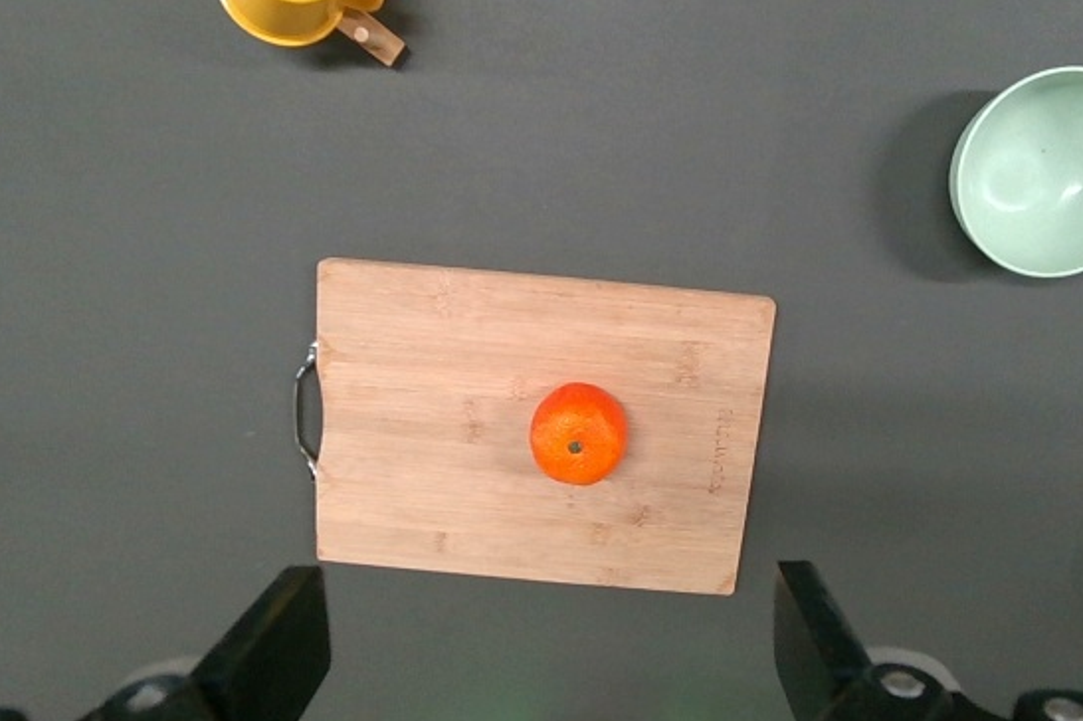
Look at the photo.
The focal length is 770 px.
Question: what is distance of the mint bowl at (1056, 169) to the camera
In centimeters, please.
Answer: Approx. 53.6 centimeters.

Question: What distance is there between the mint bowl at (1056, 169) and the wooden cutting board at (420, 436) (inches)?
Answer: Approx. 19.6 inches.

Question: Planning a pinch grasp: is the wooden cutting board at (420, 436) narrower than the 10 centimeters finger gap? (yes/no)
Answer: No.

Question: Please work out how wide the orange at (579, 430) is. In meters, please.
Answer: Approx. 0.067 meters.

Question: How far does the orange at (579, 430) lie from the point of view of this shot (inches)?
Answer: Approx. 20.4 inches.

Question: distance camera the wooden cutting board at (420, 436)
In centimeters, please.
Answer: Approx. 58.0 centimeters.

